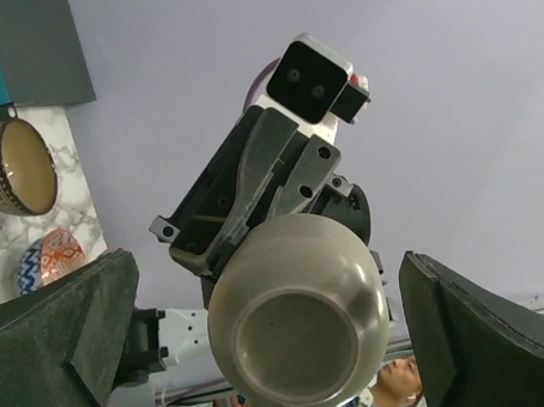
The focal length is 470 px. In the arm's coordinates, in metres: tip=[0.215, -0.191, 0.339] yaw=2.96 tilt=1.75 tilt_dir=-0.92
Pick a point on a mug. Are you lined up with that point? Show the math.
Mug: pixel (298, 323)
Going straight down, the gripper lands at: (266, 262)
Error right in the picture ~ 0.019 m
Error up in the picture ~ -0.006 m
Picture right, in the arm's axes = (cos(yaw), sin(yaw)) = (cos(2.96), sin(2.96)) = (-0.984, 0.181)
Picture up, in the arm's axes = (-sin(yaw), cos(yaw)) = (-0.181, -0.984)
Move = error right * picture right + error up * picture up = 0.019 * (-0.984, 0.181) + (-0.006) * (-0.181, -0.984) = (-0.018, 0.009) m
New position = tip + move = (0.215, -0.191) + (-0.018, 0.009) = (0.197, -0.182) m
Distance to move = sqrt((-0.018)**2 + 0.009**2) = 0.02012 m
Lined up (within 0.02 m)? 0.02012 >= 0.02, so no
